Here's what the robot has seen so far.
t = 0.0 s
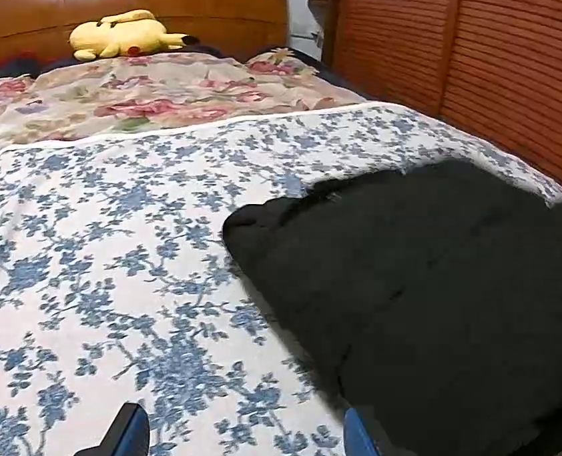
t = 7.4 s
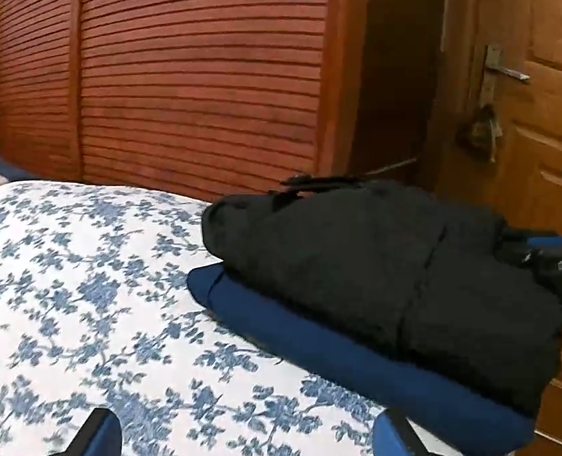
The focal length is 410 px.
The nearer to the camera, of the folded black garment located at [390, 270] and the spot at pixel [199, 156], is the folded black garment located at [390, 270].
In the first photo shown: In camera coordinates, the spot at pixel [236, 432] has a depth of 23 cm.
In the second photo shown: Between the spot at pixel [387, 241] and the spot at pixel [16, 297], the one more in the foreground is the spot at pixel [387, 241].
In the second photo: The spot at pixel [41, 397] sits 31 cm from the camera.
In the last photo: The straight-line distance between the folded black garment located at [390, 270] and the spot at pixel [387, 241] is 3 cm.
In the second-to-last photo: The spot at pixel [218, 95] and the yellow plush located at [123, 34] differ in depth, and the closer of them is the spot at pixel [218, 95].
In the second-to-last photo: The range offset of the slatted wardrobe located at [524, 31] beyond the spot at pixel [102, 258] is 44 cm.
